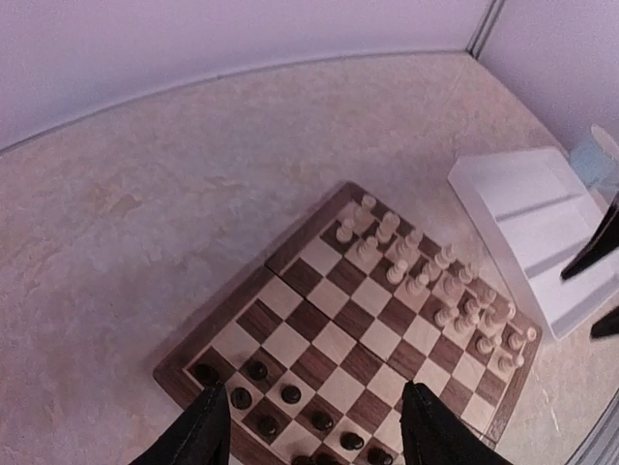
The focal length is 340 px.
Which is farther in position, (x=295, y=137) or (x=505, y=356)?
(x=295, y=137)

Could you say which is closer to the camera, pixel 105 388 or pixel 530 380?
pixel 105 388

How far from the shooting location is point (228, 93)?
0.476 metres

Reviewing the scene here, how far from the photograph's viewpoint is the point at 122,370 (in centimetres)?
26.6

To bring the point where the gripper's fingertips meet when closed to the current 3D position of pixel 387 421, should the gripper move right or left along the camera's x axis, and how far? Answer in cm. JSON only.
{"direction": "right", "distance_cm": 6.4}

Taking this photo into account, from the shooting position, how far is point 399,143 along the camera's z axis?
467mm

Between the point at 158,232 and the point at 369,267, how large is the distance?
0.225 metres

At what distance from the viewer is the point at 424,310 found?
0.312m

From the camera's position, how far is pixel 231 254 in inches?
13.55

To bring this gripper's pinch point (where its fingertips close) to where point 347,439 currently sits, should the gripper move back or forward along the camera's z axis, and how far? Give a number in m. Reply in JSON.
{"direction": "forward", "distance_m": 0.147}

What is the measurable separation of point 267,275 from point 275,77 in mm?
351

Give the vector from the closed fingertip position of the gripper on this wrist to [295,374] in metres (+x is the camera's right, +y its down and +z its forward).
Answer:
(-0.014, 0.066, 0.174)

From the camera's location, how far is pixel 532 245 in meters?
0.406

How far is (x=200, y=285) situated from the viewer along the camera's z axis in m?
0.322

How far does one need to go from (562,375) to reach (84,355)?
53.1 centimetres

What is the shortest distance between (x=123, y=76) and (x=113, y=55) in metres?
0.041

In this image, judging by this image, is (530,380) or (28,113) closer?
(530,380)

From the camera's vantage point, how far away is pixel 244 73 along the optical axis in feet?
1.702

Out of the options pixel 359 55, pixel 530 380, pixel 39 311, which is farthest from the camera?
pixel 359 55

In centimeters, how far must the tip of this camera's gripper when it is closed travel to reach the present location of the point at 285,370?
18.7

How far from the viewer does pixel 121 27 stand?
0.364m

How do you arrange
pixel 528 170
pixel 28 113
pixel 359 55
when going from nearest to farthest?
pixel 28 113 < pixel 528 170 < pixel 359 55

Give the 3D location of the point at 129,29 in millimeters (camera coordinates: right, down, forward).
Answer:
(-254, -285, 373)

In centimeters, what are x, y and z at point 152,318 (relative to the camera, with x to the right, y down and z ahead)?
(-15.1, 8.1, 29.7)

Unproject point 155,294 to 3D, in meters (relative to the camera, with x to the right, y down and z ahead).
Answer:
(-0.153, 0.060, 0.310)

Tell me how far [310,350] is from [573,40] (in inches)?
30.95

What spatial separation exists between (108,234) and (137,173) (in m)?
0.088
